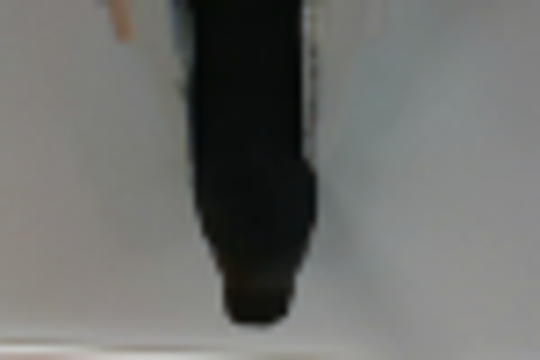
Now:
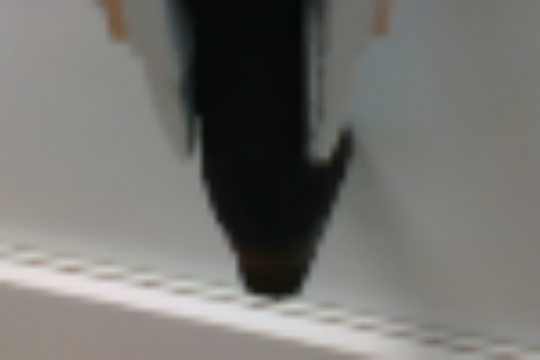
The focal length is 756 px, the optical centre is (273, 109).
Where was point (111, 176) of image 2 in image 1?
out of view
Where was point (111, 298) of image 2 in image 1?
out of view
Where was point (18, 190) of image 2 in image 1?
out of view
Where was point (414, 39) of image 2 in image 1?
out of view
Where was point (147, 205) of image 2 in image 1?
out of view
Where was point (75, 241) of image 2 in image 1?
out of view
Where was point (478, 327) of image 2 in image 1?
out of view
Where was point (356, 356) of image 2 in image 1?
out of view
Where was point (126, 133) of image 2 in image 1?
out of view
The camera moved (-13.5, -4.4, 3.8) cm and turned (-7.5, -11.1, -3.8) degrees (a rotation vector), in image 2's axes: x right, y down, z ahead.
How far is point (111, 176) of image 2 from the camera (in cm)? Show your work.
In image 1: out of view, so can't triangulate
Depth by eye ~ 32.9 cm
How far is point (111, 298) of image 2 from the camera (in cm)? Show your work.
In image 1: out of view, so can't triangulate
Depth by eye ~ 35.5 cm
